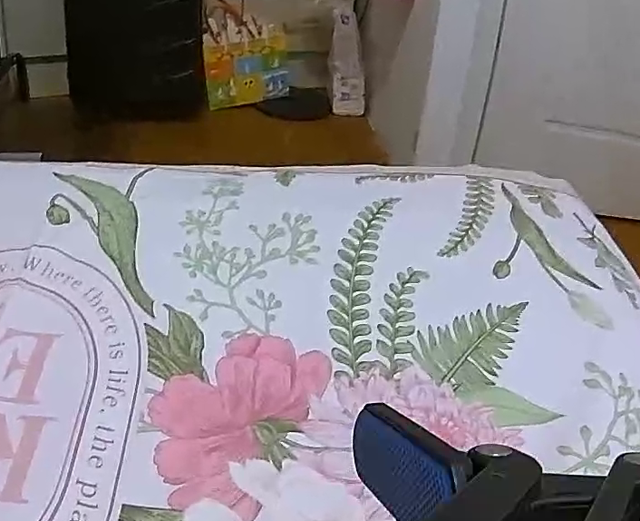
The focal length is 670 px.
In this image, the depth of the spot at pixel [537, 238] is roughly 25.7 inches.
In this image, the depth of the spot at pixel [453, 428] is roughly 17.5 inches.
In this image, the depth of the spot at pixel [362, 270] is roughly 22.7 inches.
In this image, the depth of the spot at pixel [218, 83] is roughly 73.2 inches.
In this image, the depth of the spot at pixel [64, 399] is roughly 16.6 inches.
